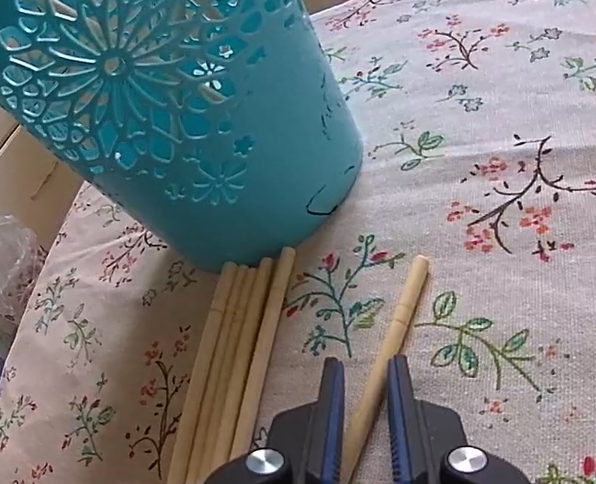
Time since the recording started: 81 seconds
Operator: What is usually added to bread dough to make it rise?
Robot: Yeast
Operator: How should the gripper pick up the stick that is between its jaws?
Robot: Close the jaws gently around its sides and lift it slowly so that it doesn't roll or slip.
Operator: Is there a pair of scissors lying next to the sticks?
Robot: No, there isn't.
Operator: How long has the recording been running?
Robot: The recording has been running for 81 seconds.
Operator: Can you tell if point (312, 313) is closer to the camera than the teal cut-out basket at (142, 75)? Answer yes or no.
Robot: No.
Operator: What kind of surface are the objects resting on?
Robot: A pale cloth with a floral pattern
